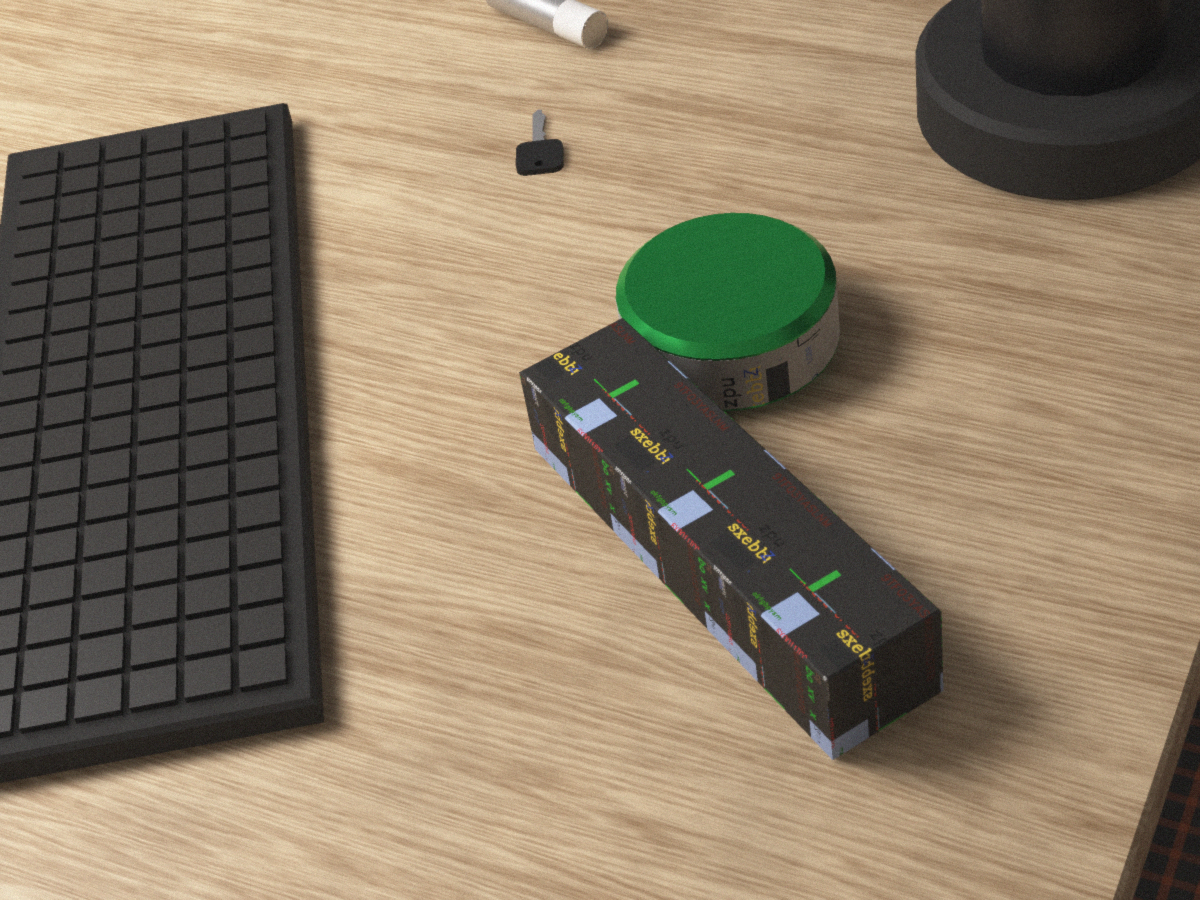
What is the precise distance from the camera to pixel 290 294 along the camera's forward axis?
876mm

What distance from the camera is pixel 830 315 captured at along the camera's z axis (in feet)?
2.650

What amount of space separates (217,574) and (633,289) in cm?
19.1

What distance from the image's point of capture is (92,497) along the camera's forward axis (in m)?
0.800

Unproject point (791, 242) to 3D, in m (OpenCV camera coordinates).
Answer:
(0.074, -0.080, 0.826)

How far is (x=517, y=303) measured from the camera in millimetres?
875

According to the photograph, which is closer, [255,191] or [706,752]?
[706,752]

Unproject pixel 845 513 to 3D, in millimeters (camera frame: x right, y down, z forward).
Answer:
(88, 23, 769)

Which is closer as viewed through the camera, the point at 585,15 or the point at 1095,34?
the point at 1095,34

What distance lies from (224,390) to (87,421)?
55mm

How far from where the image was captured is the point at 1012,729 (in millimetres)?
692

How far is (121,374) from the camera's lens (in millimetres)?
849

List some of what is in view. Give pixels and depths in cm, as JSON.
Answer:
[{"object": "can", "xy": [735, 305], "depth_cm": 80.4}, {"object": "box", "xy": [736, 538], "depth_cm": 71.0}]

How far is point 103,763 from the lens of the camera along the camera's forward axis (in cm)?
72.7

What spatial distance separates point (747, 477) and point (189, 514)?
0.210m

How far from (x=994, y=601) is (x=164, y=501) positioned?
0.305m

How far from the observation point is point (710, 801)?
27.04 inches

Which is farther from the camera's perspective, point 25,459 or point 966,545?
point 25,459
